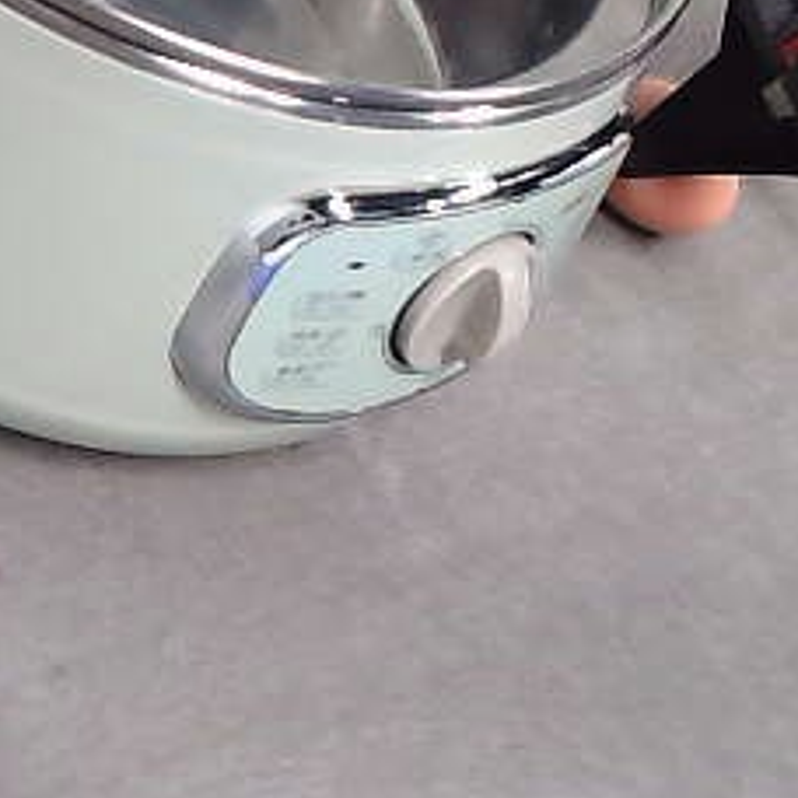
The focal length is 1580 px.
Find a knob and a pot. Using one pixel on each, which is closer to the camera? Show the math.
Knob: pixel (467, 313), depth ~ 35.0 cm
Pot: pixel (141, 54), depth ~ 28.4 cm
Compare the depths: 28.4 < 35.0
Answer: pot
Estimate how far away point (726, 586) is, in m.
0.468
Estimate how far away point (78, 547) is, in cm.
38.8
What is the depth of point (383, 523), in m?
0.430
